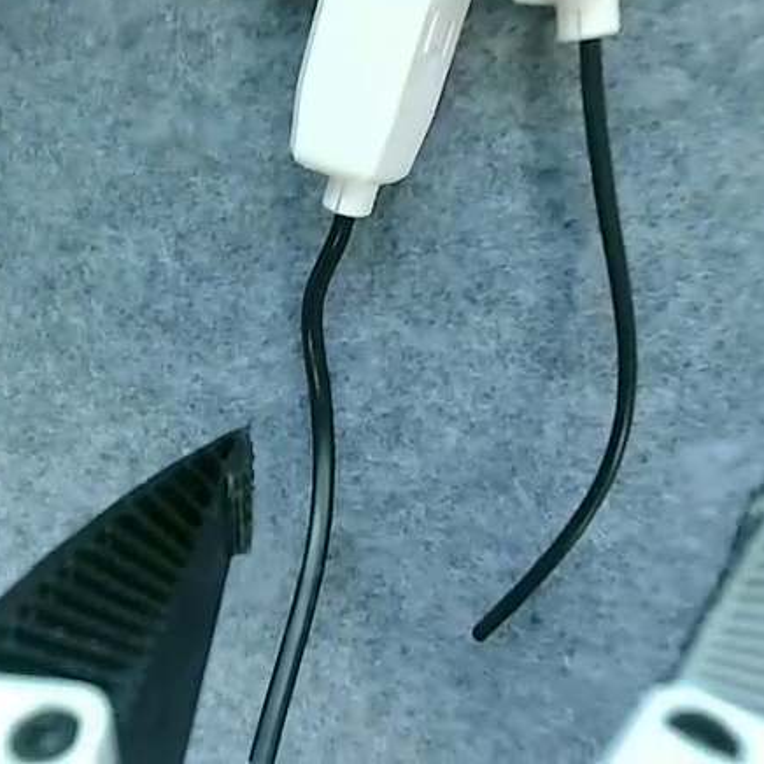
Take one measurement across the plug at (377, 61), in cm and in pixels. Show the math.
True size ≈ 2.6 cm
Opposite edges: (309, 42), (444, 80)
Size in pixels = √((444 - 309)² + (80 - 42)²) = 140 px
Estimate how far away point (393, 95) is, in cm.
13.1
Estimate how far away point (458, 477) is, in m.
0.194
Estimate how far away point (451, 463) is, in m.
0.194
